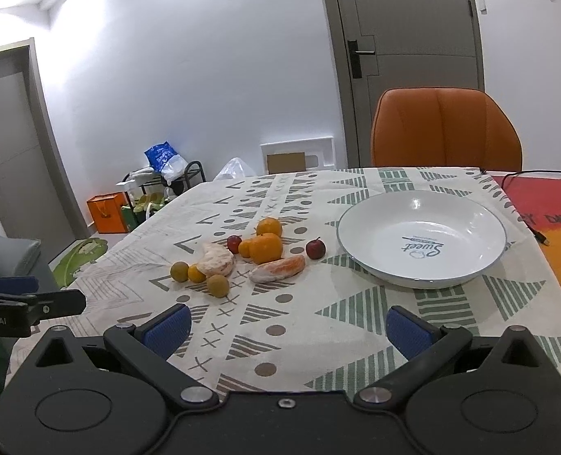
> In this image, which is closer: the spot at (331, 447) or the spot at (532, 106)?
the spot at (331, 447)
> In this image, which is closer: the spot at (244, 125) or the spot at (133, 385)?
the spot at (133, 385)
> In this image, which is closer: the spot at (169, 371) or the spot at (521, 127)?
the spot at (169, 371)
